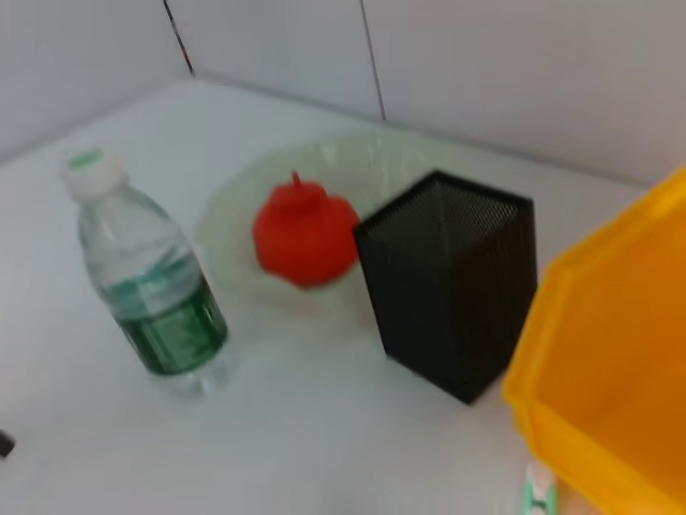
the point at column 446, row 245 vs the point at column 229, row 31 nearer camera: The point at column 446, row 245.
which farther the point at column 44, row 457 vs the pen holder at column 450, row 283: The point at column 44, row 457.
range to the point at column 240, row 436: 40.2 cm.
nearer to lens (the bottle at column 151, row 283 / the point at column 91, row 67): The bottle at column 151, row 283.
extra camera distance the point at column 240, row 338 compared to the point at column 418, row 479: 12.1 cm.
